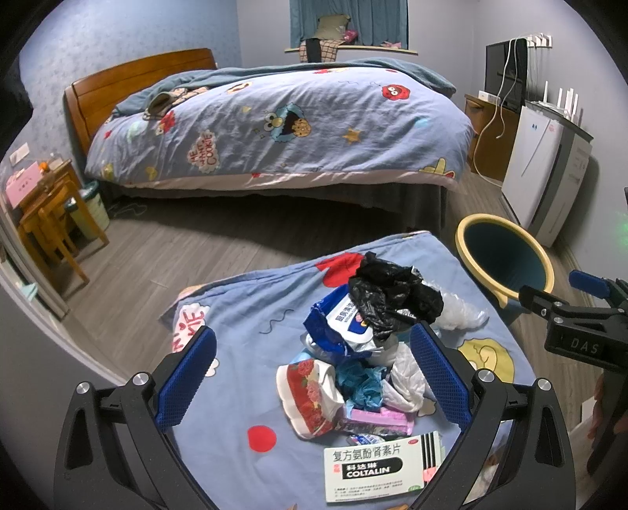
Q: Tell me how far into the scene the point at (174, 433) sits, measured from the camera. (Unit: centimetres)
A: 21.7
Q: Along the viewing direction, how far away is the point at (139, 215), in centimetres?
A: 106.9
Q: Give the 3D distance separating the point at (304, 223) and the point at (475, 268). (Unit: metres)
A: 0.649
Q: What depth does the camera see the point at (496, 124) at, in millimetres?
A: 953
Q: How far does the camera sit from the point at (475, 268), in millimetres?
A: 359
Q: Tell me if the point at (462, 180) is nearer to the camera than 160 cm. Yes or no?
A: Yes.
